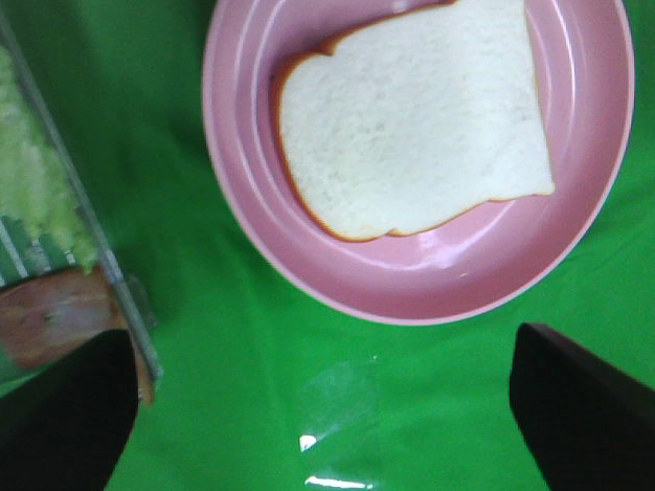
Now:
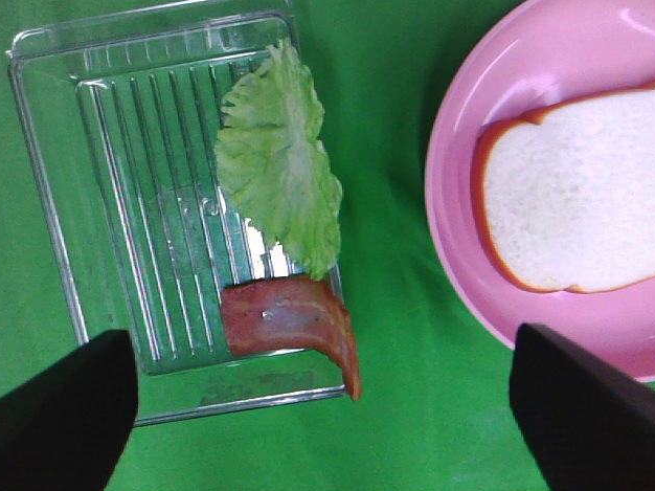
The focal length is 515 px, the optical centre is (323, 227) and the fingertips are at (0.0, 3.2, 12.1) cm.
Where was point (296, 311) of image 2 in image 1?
[88, 306]
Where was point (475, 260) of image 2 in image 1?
[288, 218]
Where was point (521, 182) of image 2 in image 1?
[322, 125]
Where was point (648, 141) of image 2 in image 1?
[450, 65]
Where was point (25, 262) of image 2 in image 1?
out of view
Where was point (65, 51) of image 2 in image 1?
out of view
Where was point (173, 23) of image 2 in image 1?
out of view
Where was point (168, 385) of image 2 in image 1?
out of view
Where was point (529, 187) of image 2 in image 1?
[332, 130]
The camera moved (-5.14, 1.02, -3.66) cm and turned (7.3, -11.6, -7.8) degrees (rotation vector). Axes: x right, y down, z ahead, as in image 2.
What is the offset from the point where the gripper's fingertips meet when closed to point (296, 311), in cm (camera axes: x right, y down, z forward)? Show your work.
Match in image 1: (88, 306)
Lens distortion: small
Without the rotation = (88, 306) rotated by (-7.3, 11.6, 7.8) degrees = (188, 342)
Disparity in x = 188 - 296 = -108 px
Pixels from centre = 188 - 323 = -135 px
Depth = (focal length * move right - pixels from centre * move ahead) / disparity = (515 * (-5.14) - (-135) * (-3.66)) / (-108) = (-2647.1 - 494.1) / (-108) = -3141.2 / (-108) = 29.1 cm
Right of the camera = (x - centre x) * depth / focal length = (296 - 323) * 29.1 / 515 = -1.5 cm
Down from the camera = (y - centre y) * depth / focal length = (311 - 227) * 29.1 / 515 = 4.7 cm
From the fingertips = (right, down, depth) - fingertips = (-1.5, 4.7, 29.1) - (0.0, 3.2, 12.1) = (-1.5, 1.5, 17.0) cm
Between the fingers? no
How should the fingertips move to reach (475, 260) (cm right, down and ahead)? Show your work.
Match in image 1: (288, 218)
Lens distortion: small
Without the rotation = (288, 218) rotated by (-7.3, 11.6, 7.8) degrees = (390, 286)
Disparity in x = 390 - 475 = -85 px
Pixels from centre = 390 - 323 = 67 px
Depth = (focal length * move right - pixels from centre * move ahead) / disparity = (515 * (-5.14) - 67 * (-3.66)) / (-85) = (-2647.1 - (-245.22)) / (-85) = -2401.88 / (-85) = 28.3 cm
Right of the camera = (x - centre x) * depth / focal length = (475 - 323) * 28.3 / 515 = 8.4 cm
Down from the camera = (y - centre y) * depth / focal length = (260 - 227) * 28.3 / 515 = 1.8 cm
From the fingertips = (right, down, depth) - fingertips = (8.4, 1.8, 28.3) - (0.0, 3.2, 12.1) = (8.4, -1.4, 16.2) cm
Between the fingers? no
